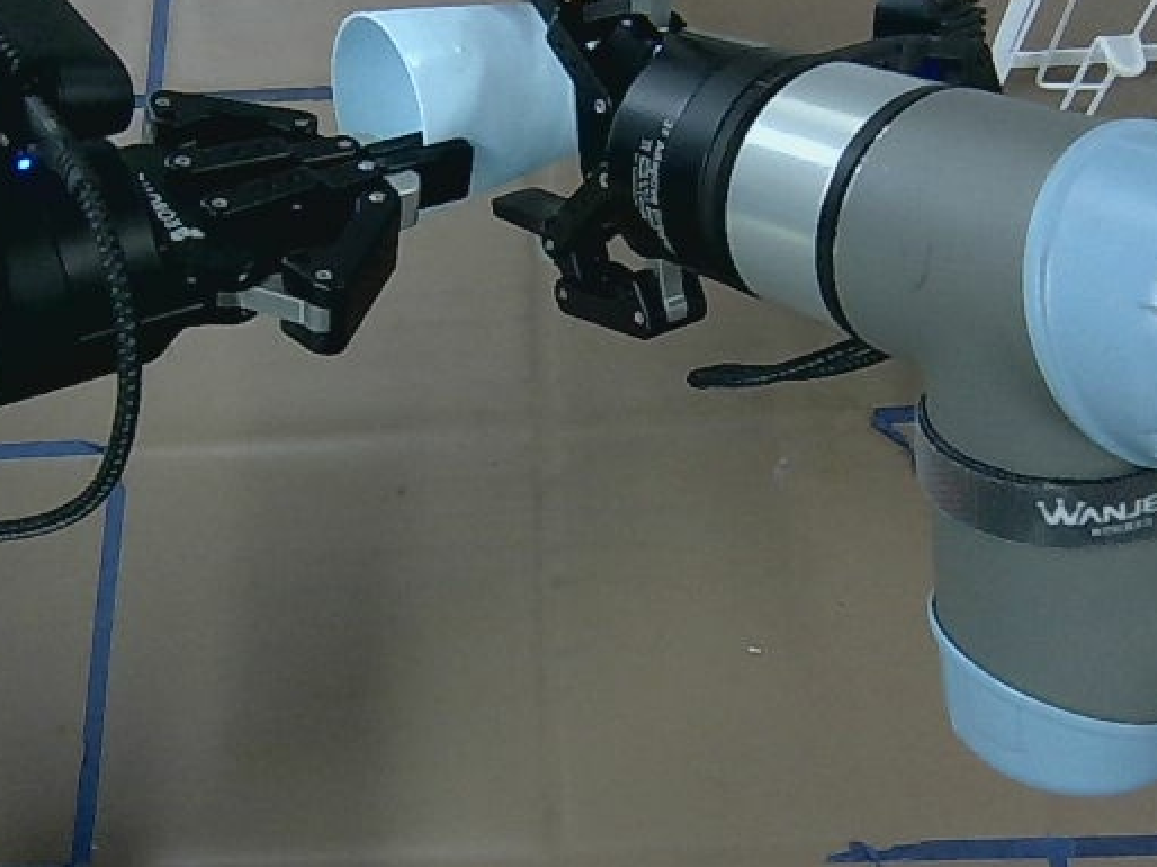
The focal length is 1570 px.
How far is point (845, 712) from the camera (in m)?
0.81
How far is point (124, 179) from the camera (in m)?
0.47
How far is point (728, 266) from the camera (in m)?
0.47
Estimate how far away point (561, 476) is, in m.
0.87
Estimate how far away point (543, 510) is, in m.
0.86
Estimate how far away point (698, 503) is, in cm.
86.2
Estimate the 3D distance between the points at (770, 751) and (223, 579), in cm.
30.6
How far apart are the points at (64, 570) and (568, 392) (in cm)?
29.7
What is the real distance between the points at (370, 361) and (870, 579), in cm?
30.6
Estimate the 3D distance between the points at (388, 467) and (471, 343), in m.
0.09
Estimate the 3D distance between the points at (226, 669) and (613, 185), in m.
0.43
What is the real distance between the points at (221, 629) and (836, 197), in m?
0.52
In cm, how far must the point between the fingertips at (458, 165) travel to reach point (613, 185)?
8.1
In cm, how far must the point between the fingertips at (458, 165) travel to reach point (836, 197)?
18.1
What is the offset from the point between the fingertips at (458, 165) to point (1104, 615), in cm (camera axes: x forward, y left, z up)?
-14.4, -17.7, -14.6
